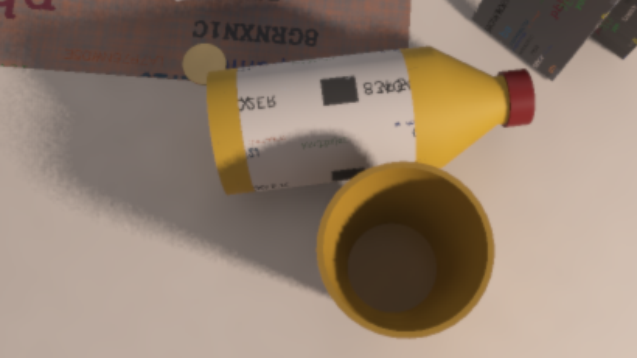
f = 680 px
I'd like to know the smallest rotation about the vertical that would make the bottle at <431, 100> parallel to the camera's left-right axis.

approximately 7°

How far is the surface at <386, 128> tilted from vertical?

approximately 59°

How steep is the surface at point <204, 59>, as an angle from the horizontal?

approximately 0°

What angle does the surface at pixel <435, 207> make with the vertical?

approximately 9°

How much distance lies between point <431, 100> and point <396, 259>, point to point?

approximately 9 cm

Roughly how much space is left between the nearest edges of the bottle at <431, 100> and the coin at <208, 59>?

approximately 2 cm

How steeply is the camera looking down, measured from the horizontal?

approximately 76°

